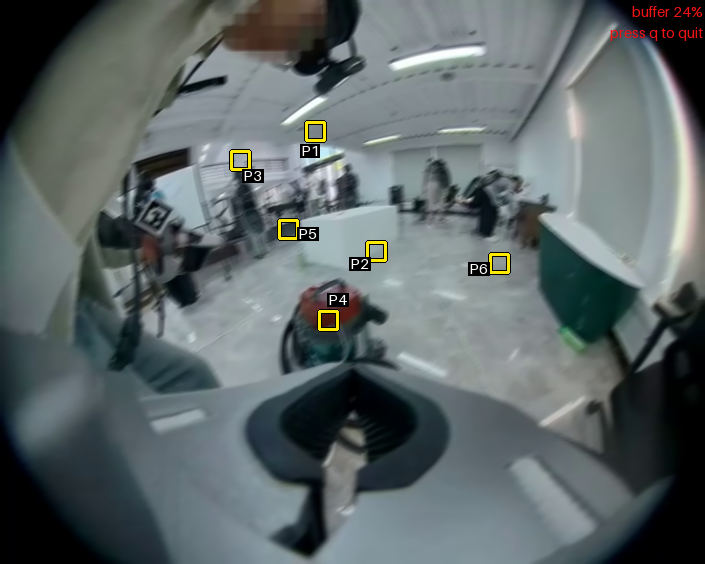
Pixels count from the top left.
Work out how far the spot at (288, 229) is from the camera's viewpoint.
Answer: 4.23 metres
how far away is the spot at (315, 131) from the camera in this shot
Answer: 3.73 metres
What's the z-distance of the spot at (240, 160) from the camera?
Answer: 2.86 metres
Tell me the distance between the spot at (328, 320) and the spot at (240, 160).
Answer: 4.53 metres
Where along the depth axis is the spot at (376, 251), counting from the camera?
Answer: 2.28 metres
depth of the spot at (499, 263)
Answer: 1.61 metres
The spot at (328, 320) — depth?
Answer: 0.55 metres
